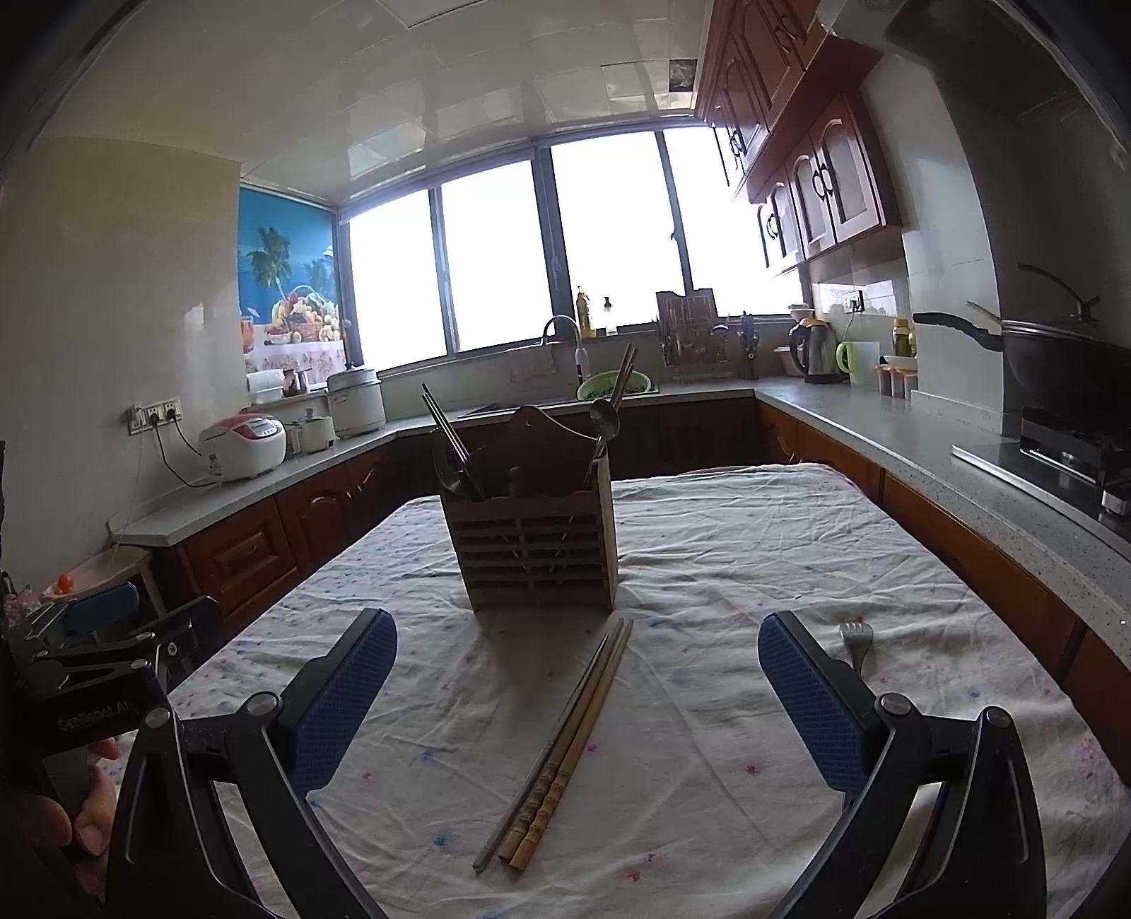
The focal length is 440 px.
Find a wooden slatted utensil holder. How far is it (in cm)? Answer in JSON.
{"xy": [536, 547], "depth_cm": 37.8}
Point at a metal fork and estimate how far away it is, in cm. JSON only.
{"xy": [854, 633], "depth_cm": 27.0}
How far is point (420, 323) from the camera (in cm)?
231.1
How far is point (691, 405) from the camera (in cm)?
147.0
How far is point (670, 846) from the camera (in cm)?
15.7
